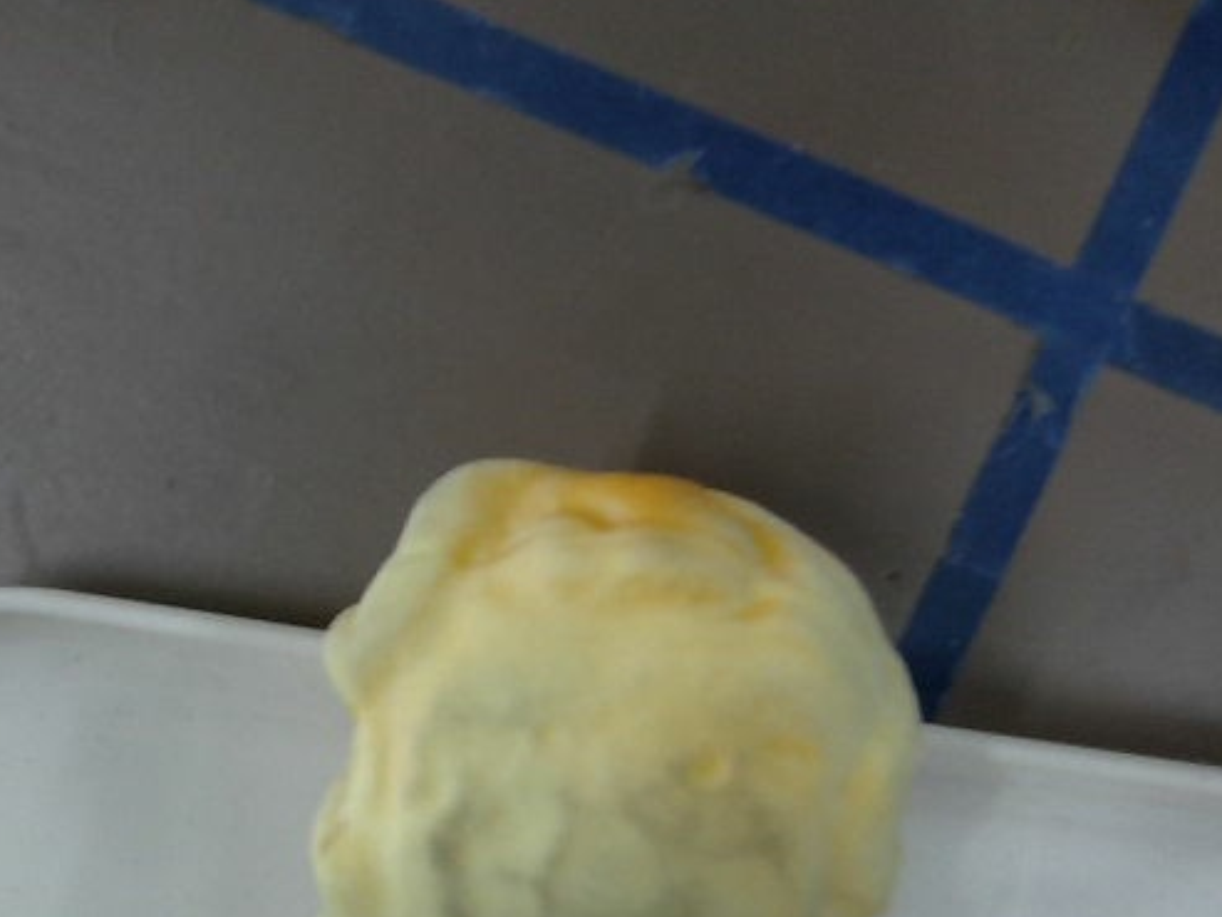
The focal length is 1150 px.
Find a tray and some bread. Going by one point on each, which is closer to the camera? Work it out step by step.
Tray: at (21, 811), depth ≈ 17.4 cm
Bread: at (615, 784), depth ≈ 12.2 cm
Depths: 12.2 < 17.4
Closer to the camera: bread
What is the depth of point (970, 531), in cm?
16.8
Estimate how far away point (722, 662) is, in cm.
12.0
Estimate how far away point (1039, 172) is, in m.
0.160
